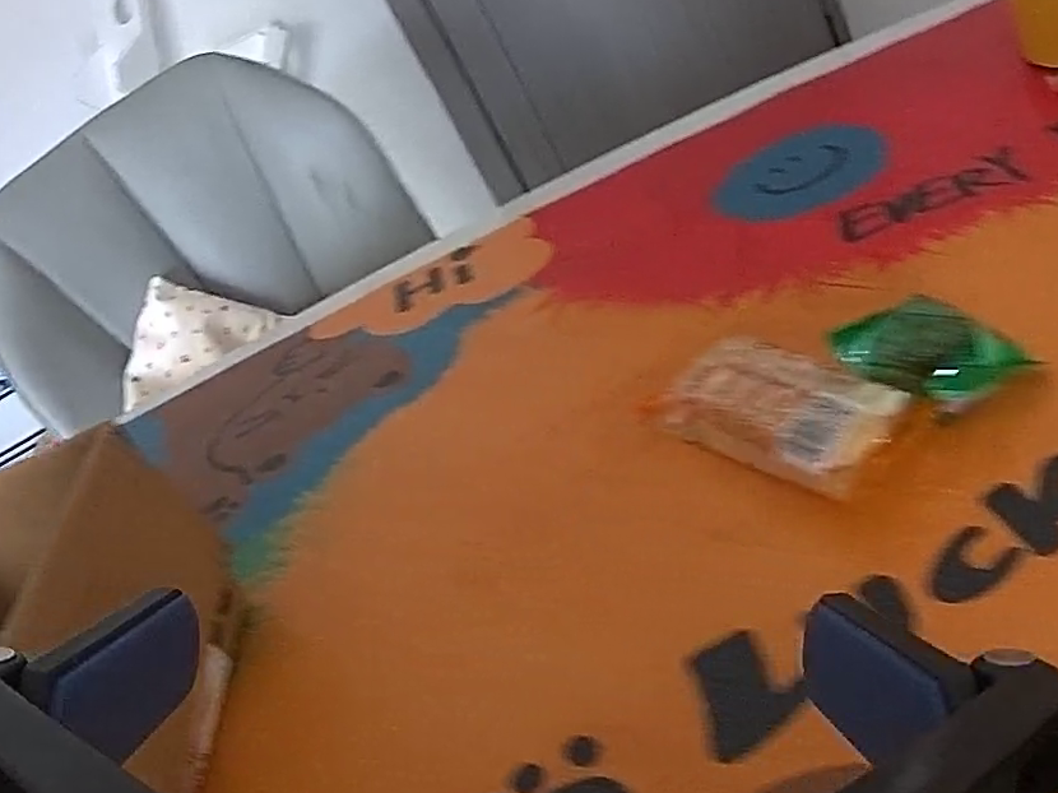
Does a rightward nudge carry the box at (x=61, y=564) toward the centre or away from the centre of the image?
Toward the centre.
To push the cracker pack at (x=782, y=411) aside, should the gripper travel along the right or left part of the frame?
Right.
